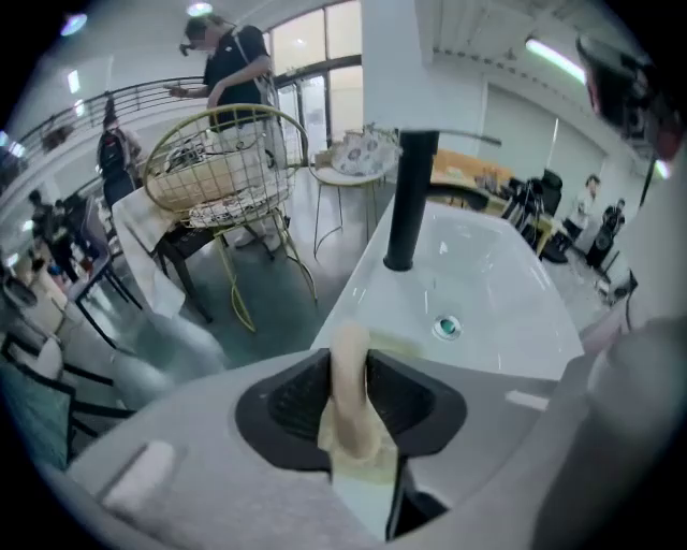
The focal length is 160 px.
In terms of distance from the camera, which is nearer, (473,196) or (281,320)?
(473,196)

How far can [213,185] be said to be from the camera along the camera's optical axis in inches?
19.37

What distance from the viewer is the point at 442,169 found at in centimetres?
267.0

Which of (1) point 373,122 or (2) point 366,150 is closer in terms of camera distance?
(2) point 366,150

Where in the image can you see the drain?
(448, 327)

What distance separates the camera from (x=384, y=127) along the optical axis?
2.596m

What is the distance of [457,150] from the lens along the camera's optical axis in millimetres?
2399

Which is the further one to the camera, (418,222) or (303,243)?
(303,243)

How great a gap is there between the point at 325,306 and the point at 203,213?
670 millimetres

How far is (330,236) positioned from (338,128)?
3.638 metres

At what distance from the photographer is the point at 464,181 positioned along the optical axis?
1.043 metres

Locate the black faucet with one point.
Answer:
(413, 198)

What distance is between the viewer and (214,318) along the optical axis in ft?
2.405

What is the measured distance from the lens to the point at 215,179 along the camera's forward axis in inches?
19.30

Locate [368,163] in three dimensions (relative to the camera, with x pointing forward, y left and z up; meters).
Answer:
(0.852, -0.133, 0.632)

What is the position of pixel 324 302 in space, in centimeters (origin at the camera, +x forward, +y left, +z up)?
(82.6, 11.2, -16.7)

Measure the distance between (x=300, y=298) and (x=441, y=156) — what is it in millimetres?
3666

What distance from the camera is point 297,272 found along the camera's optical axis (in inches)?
38.35

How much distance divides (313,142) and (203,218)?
4.449m
